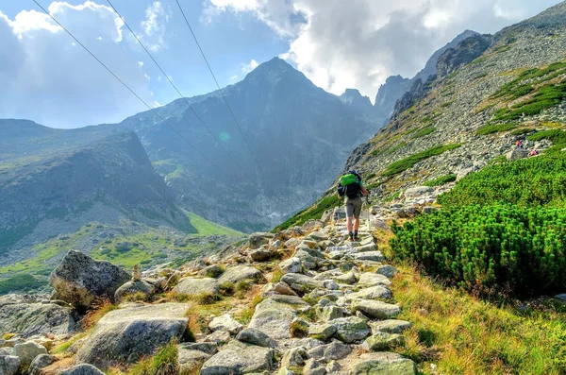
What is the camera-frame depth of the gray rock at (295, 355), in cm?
445.3
